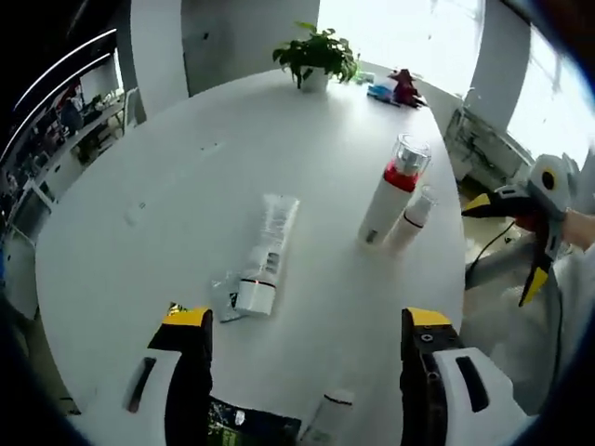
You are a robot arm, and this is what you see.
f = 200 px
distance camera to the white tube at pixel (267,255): 230mm
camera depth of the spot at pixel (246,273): 216mm
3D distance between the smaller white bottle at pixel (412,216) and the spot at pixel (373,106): 728mm
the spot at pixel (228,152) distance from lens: 406mm
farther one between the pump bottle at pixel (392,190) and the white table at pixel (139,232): The white table
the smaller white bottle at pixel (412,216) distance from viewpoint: 200mm
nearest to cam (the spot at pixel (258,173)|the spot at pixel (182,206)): The spot at pixel (182,206)
